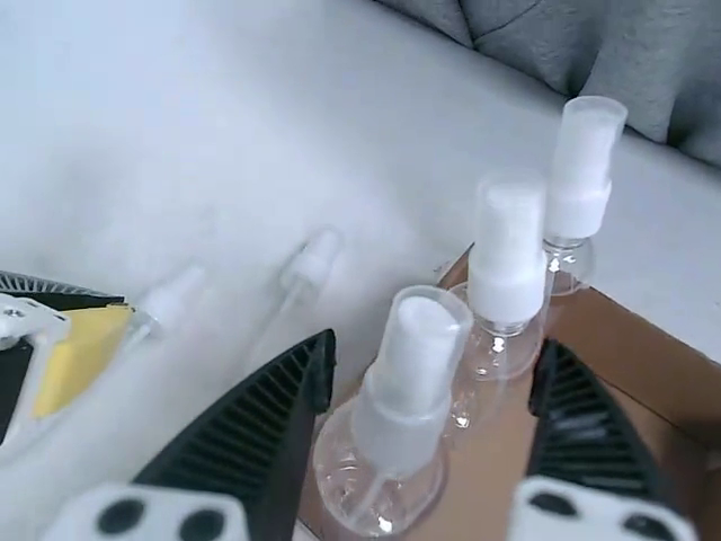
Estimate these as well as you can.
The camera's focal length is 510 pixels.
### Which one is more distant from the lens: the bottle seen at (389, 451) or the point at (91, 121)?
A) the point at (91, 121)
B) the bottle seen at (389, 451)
A)

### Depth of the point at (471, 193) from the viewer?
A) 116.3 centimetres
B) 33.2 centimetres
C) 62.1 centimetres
B)

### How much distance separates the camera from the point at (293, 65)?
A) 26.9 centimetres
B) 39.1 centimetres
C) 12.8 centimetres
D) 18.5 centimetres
B)

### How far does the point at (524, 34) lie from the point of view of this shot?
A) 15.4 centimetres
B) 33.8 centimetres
B)

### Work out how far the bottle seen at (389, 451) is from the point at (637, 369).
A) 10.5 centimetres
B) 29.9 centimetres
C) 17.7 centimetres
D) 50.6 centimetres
C)

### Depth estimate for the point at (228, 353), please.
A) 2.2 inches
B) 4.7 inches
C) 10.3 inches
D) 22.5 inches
C)

